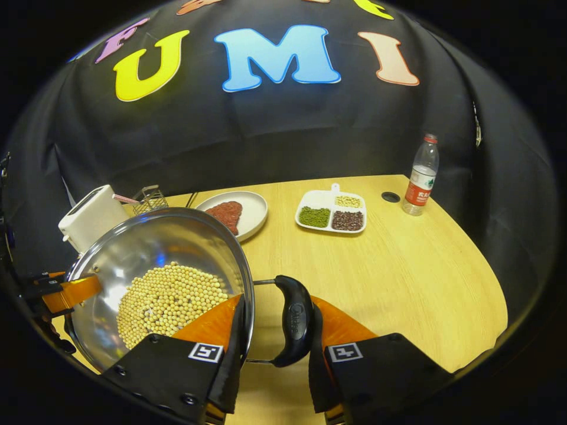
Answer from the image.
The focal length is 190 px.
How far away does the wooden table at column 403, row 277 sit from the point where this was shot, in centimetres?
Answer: Close to 27.3 cm.
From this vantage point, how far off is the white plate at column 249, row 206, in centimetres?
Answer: 50.6 cm, roughly.
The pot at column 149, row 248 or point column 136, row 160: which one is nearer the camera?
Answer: That's the pot at column 149, row 248.
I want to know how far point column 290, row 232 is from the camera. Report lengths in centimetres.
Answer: The camera is 41.9 cm from point column 290, row 232.
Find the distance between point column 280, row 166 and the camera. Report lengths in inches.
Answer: It's about 24.4 in away.
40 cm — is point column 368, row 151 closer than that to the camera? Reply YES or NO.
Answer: NO.
